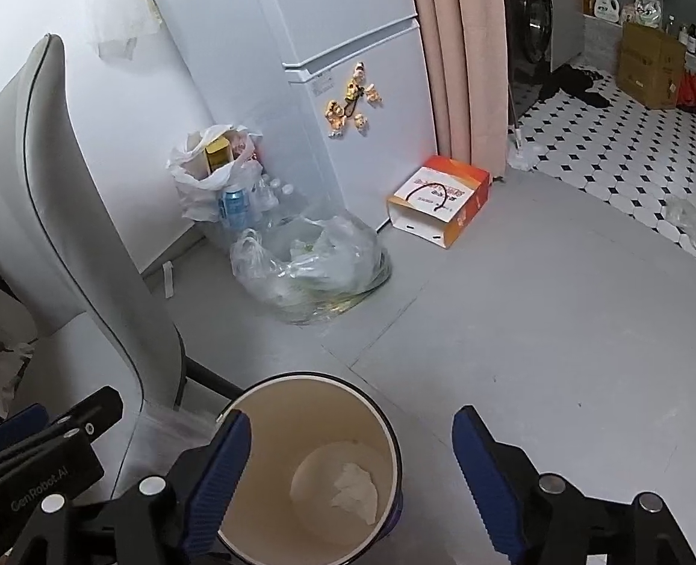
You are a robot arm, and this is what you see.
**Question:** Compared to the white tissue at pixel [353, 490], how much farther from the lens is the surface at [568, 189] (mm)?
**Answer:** Approx. 568 millimeters

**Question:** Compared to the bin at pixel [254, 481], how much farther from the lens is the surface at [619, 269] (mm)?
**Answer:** Approx. 381 millimeters

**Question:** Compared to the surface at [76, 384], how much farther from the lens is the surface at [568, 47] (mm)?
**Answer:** Approx. 1053 millimeters

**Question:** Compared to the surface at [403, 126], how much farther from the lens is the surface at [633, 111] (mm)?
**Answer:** Approx. 378 millimeters

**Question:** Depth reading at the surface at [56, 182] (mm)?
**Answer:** Approx. 281 millimeters

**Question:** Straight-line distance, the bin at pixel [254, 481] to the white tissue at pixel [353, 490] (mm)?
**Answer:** Approx. 160 millimeters

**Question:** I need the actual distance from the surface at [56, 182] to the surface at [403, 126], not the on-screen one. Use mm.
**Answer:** Approx. 898 millimeters

